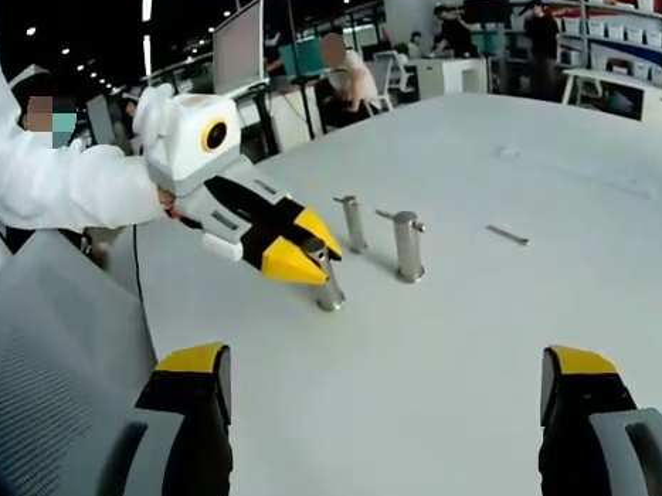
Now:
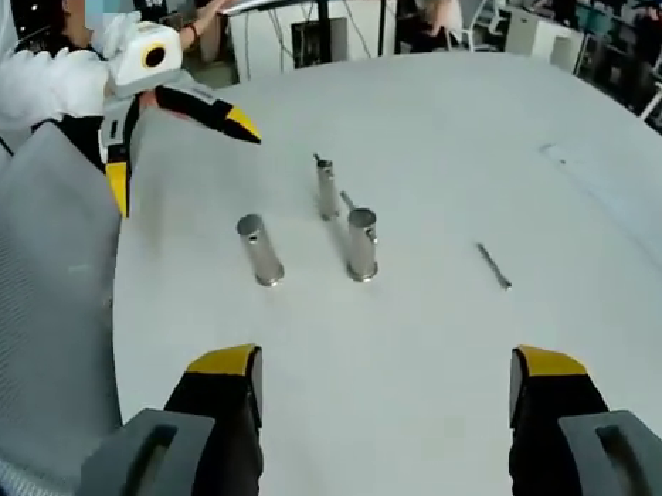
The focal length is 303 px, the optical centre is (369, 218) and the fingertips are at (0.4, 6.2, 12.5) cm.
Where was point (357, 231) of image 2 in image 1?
[404, 230]
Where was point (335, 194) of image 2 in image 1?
[363, 224]
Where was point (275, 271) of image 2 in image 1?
[337, 297]
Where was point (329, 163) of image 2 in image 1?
[352, 197]
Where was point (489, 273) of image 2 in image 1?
[508, 242]
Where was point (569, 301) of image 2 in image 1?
[575, 237]
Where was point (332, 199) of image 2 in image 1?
[360, 231]
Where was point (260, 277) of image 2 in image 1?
[324, 305]
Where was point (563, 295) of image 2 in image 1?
[569, 235]
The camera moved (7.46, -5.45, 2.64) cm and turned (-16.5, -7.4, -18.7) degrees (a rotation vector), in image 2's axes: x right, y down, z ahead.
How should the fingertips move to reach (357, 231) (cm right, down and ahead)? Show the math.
In image 1: (404, 230)
Lens distortion: small
Without the rotation = (404, 230) rotated by (16.5, 7.4, 18.7) degrees = (454, 160)
Parallax in x = 454 − 357 = 97 px
Pixels from centre = 454 − 369 = 85 px
Depth = (focal length × move right − pixels from centre × move ahead) / parallax = (303 × 7.46 − 85 × 2.64) / 97 = (2260.38 − 224.4) / 97 = 2035.98 / 97 = 21.0 cm
Right of the camera = (x − centre x) × depth / focal length = (357 − 369) × 21.0 / 303 = -0.8 cm
Down from the camera = (y − centre y) × depth / focal length = (231 − 218) × 21.0 / 303 = 0.9 cm
From the fingertips = (right, down, depth) − fingertips = (-0.8, 0.9, 21.0) − (0.4, 6.2, 12.5) = (-1.2, -5.3, 8.5) cm
Is that point where the fingertips would close? no
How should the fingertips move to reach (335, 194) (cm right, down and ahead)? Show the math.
In image 1: (363, 224)
Lens distortion: small
Without the rotation = (363, 224) rotated by (16.5, 7.4, 18.7) degrees = (415, 140)
Parallax in x = 415 − 335 = 80 px
Pixels from centre = 415 − 369 = 46 px
Depth = (focal length × move right − pixels from centre × move ahead) / parallax = (303 × 7.46 − 46 × 2.64) / 80 = (2260.38 − 121.44) / 80 = 2138.94 / 80 = 26.7 cm
Right of the camera = (x − centre x) × depth / focal length = (335 − 369) × 26.7 / 303 = -3.0 cm
Down from the camera = (y − centre y) × depth / focal length = (194 − 218) × 26.7 / 303 = -2.1 cm
From the fingertips = (right, down, depth) − fingertips = (-3.0, -2.1, 26.7) − (0.4, 6.2, 12.5) = (-3.4, -8.3, 14.2) cm
Is that point where the fingertips would close? no
